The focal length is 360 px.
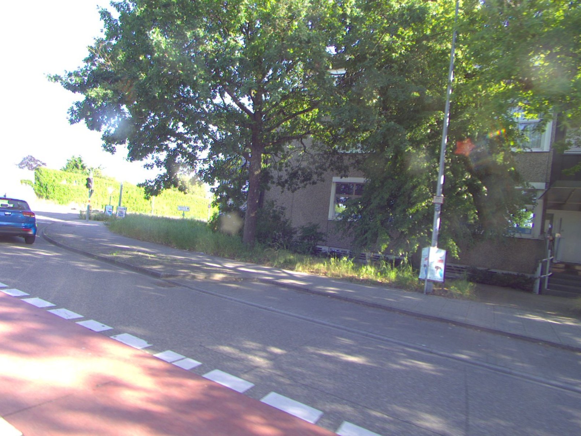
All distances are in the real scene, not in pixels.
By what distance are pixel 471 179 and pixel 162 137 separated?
12845 mm

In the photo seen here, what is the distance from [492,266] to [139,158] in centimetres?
1662

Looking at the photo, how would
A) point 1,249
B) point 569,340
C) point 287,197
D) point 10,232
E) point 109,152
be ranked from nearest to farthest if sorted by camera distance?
point 569,340 → point 1,249 → point 10,232 → point 109,152 → point 287,197

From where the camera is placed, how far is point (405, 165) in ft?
39.8

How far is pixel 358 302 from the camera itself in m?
8.11

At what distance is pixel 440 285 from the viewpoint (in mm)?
11018

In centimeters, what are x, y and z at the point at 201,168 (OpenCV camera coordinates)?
(-427, -226, 1709)

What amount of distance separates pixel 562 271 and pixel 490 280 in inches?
94.5

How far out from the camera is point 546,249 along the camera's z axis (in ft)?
45.5

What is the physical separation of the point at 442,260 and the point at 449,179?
3.17 m

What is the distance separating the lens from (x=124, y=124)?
11811 mm

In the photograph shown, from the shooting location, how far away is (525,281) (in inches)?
610

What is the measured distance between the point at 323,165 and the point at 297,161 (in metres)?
1.52

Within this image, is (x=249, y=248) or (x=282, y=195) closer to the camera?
(x=249, y=248)

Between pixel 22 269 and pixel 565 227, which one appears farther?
pixel 565 227

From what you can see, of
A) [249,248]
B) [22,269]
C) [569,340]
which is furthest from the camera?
[249,248]

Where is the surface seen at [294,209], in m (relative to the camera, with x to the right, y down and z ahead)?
(0.20, -0.48, 22.14)

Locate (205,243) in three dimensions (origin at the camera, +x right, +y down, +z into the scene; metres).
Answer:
(-3.35, 0.99, 13.88)

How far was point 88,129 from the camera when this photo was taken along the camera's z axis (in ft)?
38.4

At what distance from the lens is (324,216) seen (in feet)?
69.3

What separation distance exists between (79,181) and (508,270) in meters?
65.7

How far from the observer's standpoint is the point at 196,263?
417 inches

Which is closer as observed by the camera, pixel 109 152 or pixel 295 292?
pixel 295 292
